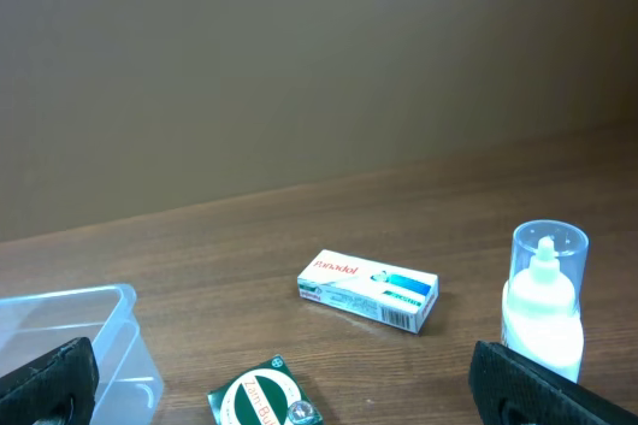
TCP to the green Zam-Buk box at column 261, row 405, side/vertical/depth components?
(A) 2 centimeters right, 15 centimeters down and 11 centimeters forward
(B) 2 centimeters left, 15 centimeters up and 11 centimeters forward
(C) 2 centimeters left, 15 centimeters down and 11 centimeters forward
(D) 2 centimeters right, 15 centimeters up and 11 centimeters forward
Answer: C
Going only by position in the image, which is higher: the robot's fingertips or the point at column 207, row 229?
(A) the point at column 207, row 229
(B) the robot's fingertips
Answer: A
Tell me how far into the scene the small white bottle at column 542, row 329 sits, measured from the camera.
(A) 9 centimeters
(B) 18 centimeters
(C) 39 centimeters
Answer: B
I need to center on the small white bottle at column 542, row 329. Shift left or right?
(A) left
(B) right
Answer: B
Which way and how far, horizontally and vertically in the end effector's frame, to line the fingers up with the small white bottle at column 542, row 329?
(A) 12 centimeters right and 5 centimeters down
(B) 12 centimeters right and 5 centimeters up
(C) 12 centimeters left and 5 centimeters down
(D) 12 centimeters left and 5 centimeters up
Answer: A
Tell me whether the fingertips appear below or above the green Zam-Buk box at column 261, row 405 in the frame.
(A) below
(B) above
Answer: B
